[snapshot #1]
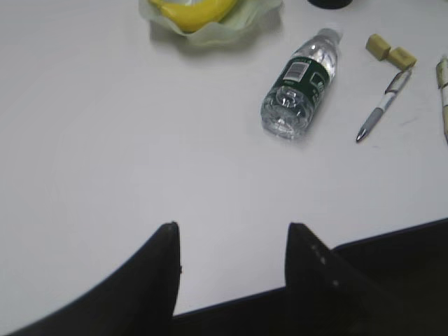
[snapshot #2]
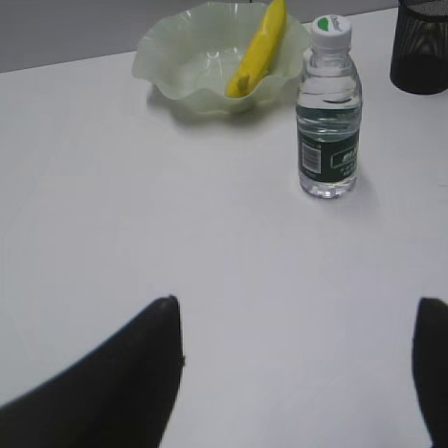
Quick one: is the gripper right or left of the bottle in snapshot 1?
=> Left
